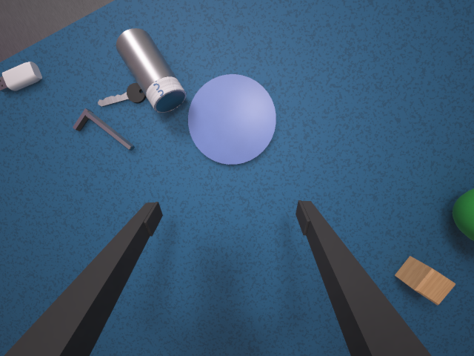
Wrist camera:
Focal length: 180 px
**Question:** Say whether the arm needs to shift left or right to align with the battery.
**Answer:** Left, that's it.

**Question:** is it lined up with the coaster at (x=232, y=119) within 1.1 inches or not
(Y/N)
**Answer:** N.

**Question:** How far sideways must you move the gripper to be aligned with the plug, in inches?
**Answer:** For the plug: 8.4 inches to the left.

